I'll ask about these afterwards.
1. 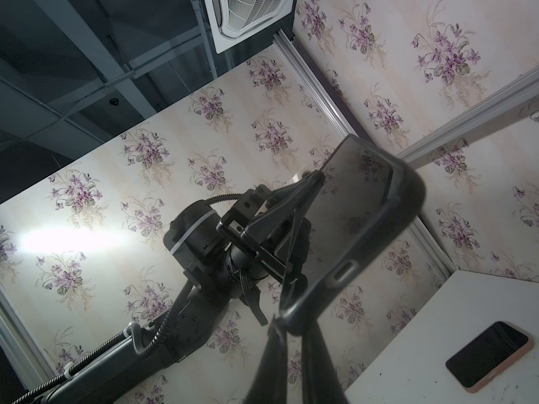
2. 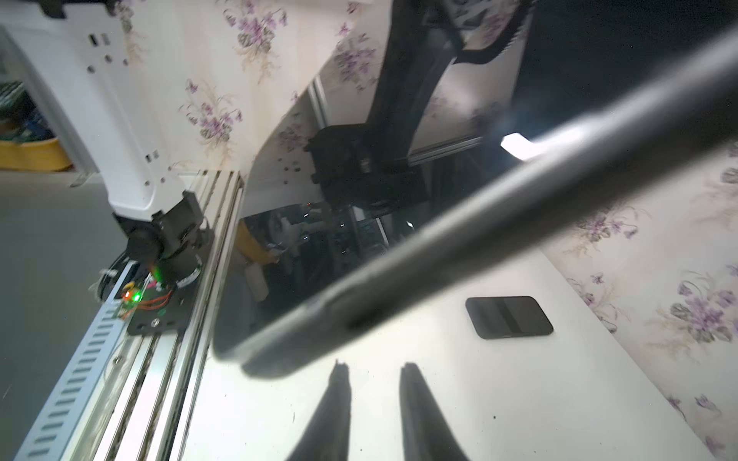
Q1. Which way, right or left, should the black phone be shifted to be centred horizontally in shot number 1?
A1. left

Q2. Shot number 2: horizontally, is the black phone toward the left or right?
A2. right

